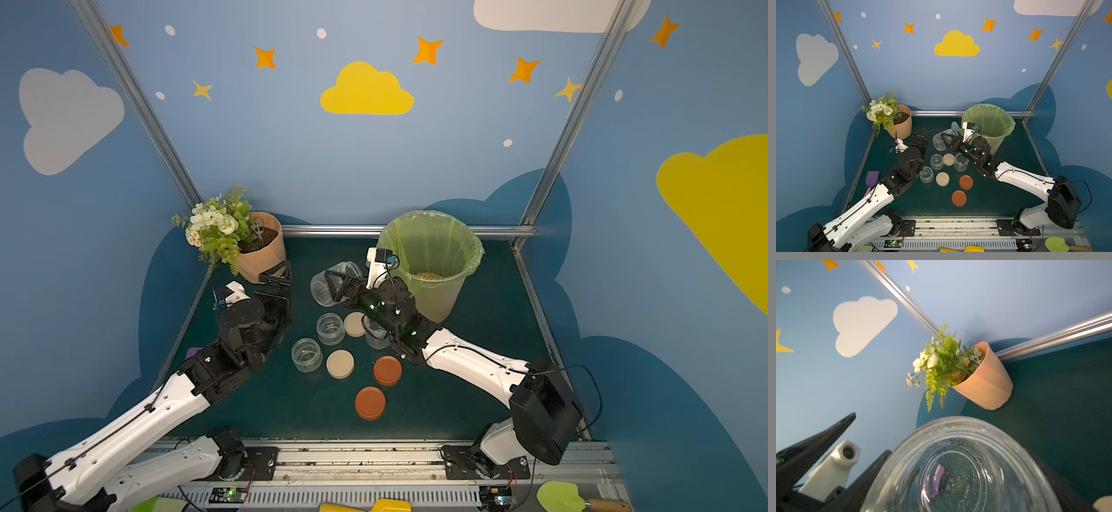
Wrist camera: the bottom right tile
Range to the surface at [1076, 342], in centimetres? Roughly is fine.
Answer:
About 39 centimetres from the camera.
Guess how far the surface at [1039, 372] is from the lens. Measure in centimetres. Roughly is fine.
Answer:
Somewhere near 47 centimetres.
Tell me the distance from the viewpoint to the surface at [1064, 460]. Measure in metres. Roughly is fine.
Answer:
It's 0.29 metres away.
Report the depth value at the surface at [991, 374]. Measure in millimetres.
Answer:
The camera is 448 millimetres from the surface at [991, 374].
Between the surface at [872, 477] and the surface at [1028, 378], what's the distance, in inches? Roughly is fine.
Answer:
About 21 inches, straight-line.
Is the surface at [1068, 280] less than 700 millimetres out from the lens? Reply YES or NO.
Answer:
YES
